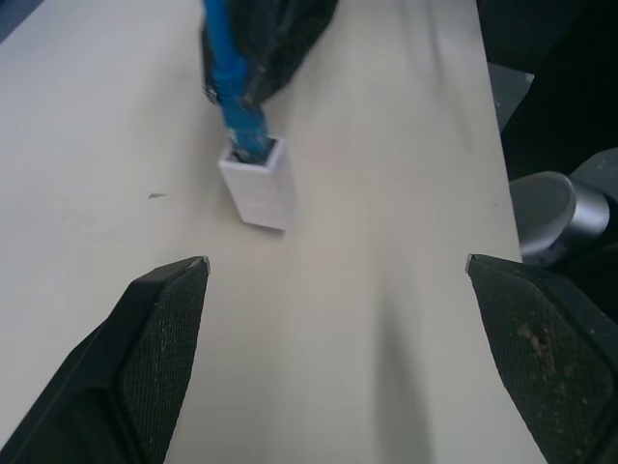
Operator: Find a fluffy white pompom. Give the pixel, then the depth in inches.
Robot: No fluffy white pompom visible
Operator: From the point at (293, 277), how far is the point at (522, 404)?
Robot: About 3.8 inches
Operator: Point to the tiny white boxy plastic coupler.
Robot: (258, 181)
